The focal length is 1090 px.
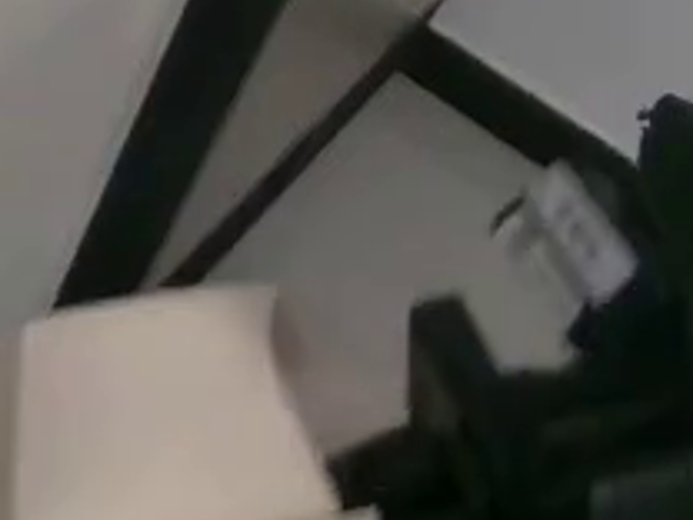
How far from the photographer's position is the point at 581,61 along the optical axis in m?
1.374

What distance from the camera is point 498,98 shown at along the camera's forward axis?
1453 millimetres

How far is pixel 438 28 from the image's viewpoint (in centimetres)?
142.0

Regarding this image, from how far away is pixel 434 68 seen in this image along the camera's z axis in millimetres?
1459

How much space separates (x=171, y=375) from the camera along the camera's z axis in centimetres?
29.5
